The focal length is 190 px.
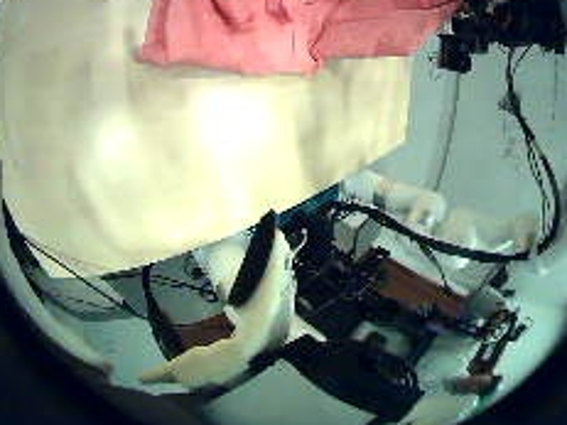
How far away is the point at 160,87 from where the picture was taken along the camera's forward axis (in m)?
0.179

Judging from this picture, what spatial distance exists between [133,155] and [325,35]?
379 millimetres

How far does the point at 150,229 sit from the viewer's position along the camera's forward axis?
294 millimetres

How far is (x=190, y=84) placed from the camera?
19.7cm

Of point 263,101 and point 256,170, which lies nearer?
point 263,101

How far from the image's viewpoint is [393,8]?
0.439ft

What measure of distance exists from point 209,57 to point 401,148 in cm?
136.6

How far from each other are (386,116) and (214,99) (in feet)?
1.812

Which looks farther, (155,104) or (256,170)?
(256,170)

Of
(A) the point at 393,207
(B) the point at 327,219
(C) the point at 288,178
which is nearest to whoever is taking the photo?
(C) the point at 288,178

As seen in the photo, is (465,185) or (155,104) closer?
(155,104)

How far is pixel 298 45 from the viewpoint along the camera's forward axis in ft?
0.701

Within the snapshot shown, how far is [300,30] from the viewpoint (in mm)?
200

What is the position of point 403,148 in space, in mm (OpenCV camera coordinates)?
(853, -379, 1110)

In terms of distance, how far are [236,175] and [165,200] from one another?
0.414 feet

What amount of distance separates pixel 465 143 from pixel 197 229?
4.429 ft

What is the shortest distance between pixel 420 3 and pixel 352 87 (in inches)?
9.98

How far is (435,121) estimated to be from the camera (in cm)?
82.9

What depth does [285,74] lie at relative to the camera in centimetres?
25.1

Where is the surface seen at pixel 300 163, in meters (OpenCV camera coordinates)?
(0.037, -0.103, 0.394)

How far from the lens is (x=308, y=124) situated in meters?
0.346

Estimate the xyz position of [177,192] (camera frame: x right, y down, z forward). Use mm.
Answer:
(-167, -18, 285)

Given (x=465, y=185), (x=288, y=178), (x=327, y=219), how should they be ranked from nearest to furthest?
1. (x=288, y=178)
2. (x=327, y=219)
3. (x=465, y=185)
